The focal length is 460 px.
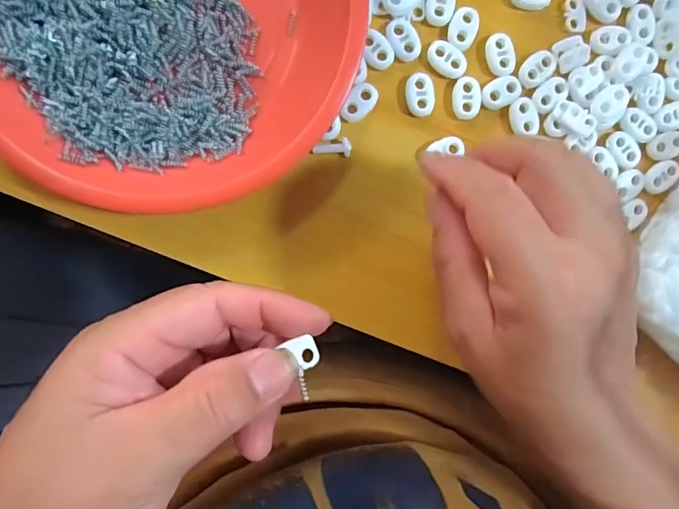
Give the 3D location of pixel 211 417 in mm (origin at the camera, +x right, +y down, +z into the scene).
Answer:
(-39, 51, 151)

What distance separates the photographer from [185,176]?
0.770ft

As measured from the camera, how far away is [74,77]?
0.232 meters

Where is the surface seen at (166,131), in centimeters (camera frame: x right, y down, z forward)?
(-8.5, -6.1, 23.7)

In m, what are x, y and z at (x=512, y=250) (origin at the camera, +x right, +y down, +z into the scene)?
(0.058, -0.001, 0.147)

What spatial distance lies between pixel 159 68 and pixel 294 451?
20.1 cm

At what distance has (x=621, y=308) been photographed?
149 mm

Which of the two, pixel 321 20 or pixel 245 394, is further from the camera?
pixel 321 20

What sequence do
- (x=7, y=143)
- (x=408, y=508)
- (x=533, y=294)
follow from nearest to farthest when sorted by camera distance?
(x=533, y=294) → (x=408, y=508) → (x=7, y=143)

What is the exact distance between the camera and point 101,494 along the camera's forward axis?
14.3 cm

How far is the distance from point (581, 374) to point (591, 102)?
0.158 m

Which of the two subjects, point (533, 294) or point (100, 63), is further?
point (100, 63)

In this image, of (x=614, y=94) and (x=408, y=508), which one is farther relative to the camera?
(x=614, y=94)

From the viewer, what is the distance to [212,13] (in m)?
0.233

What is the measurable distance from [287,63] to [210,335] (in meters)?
0.148

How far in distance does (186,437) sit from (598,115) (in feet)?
0.795

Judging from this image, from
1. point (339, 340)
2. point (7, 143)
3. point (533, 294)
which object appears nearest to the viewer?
point (533, 294)

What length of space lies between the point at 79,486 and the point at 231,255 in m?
0.133

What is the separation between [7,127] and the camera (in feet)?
0.741

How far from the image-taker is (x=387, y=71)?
24.2 cm

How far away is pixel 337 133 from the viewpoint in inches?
9.57

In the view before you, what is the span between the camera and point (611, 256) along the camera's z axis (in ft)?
0.486

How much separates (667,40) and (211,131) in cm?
25.2
